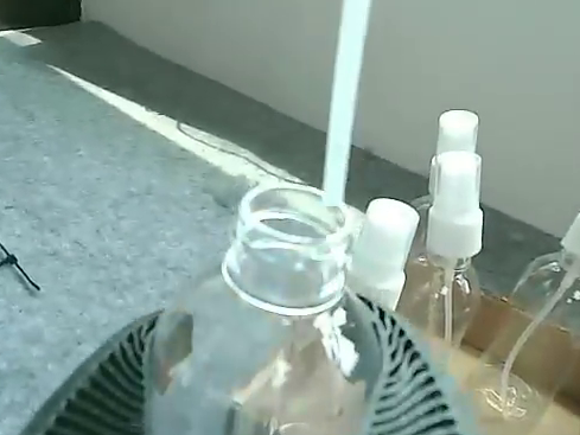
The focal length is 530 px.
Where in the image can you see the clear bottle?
(275, 384)

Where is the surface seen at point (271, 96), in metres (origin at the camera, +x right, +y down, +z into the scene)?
(-0.021, -0.132, 0.579)

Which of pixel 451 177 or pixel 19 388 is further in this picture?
pixel 19 388

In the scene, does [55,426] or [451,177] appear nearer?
[55,426]

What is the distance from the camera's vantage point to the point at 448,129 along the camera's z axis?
0.248 m

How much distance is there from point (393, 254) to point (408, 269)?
0.067 metres

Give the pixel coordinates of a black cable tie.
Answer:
[12, 260]

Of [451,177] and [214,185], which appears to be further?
[214,185]

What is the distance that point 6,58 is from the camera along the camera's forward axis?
582 mm

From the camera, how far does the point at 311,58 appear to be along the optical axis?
53.0cm

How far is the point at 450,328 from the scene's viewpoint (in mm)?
253

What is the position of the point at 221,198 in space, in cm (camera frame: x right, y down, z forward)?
(-5.5, -1.5, 42.6)

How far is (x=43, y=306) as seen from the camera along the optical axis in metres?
0.309

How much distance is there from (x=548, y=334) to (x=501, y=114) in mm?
236

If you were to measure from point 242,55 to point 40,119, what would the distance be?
0.715 ft

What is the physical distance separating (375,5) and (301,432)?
445 millimetres

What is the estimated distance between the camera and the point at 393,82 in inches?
19.22

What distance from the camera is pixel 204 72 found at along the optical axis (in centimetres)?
62.3

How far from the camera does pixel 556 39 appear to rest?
397 mm
